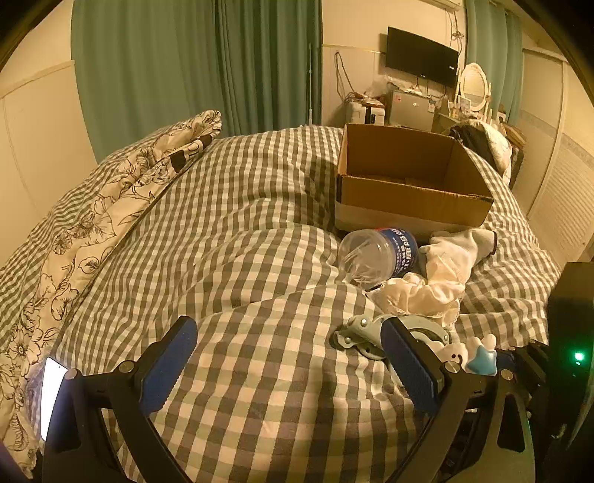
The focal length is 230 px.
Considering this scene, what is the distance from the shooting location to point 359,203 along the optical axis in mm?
255

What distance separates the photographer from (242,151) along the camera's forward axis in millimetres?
371

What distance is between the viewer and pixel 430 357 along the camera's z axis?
6.9 centimetres

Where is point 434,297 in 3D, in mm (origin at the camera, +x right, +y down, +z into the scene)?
(125, 37, 163)

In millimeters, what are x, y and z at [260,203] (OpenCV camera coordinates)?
(-39, -72, 318)

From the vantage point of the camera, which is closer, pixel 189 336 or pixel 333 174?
pixel 189 336

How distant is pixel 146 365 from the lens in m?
0.064

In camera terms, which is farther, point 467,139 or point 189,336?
point 467,139

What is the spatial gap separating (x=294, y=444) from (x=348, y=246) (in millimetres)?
190

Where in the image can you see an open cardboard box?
(408, 186)

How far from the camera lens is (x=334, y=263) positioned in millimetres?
239

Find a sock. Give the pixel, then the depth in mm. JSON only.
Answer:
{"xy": [442, 274], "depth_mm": 180}

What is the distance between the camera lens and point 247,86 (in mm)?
1628

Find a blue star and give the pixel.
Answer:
(482, 362)

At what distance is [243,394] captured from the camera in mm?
112

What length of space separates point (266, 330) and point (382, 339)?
79 millimetres

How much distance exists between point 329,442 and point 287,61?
2250 mm

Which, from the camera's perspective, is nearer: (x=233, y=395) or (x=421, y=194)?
(x=233, y=395)

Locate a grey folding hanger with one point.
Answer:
(364, 334)

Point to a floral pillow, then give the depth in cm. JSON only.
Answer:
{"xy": [92, 230], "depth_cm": 27.8}

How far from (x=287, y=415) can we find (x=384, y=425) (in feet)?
0.192

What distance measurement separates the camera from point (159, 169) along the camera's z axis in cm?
36.7

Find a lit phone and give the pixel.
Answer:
(49,390)
